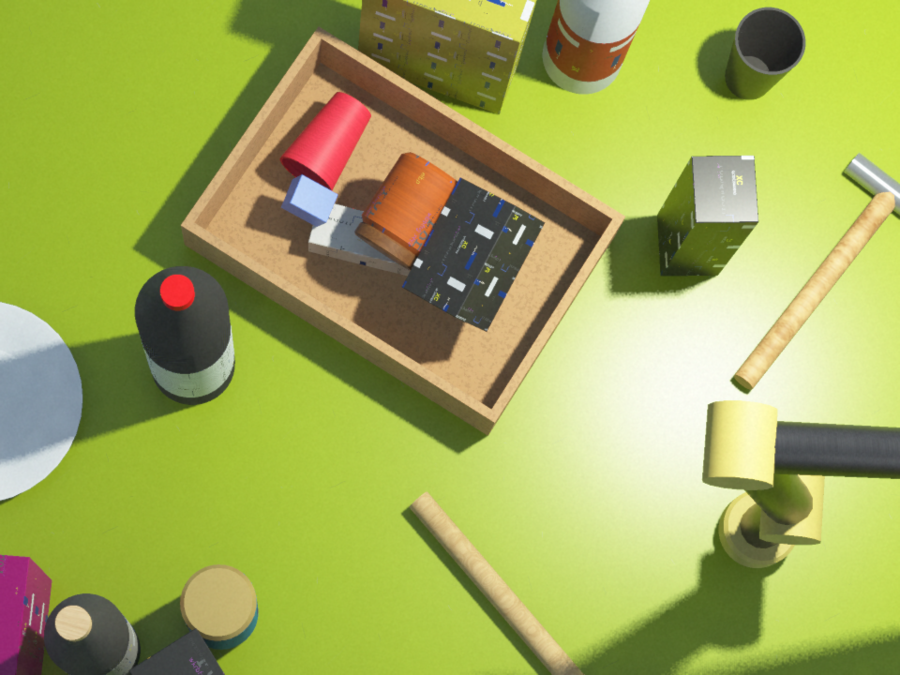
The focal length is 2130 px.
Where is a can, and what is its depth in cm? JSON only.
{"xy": [219, 606], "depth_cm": 206.8}
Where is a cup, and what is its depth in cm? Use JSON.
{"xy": [327, 141], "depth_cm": 223.0}
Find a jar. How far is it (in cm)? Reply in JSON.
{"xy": [406, 209], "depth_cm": 215.5}
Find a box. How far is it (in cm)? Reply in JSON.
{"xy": [707, 215], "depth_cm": 209.0}
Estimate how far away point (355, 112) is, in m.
2.25
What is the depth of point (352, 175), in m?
2.29
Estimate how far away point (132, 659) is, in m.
2.09
